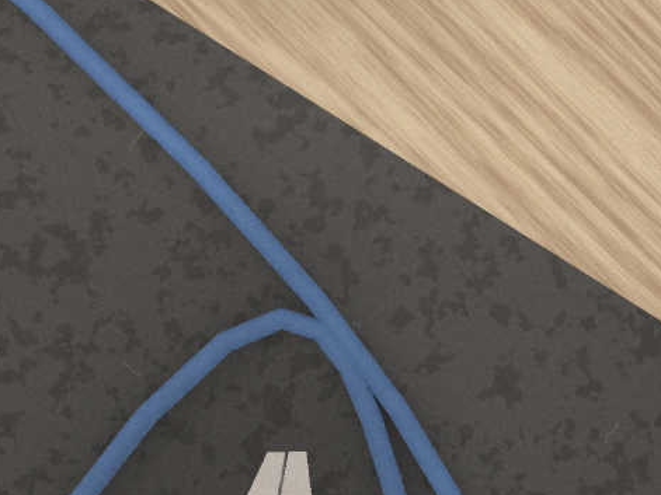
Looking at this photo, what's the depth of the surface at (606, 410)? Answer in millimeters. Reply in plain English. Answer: 177 mm.
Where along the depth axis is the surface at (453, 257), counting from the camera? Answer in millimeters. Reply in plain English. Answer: The surface at (453, 257) sits about 173 mm away.
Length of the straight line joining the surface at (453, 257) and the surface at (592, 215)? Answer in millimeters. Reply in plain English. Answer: Roughly 46 mm.
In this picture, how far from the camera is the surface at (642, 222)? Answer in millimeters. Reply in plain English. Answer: 177 mm.
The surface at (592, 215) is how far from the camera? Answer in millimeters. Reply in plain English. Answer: Roughly 177 mm.
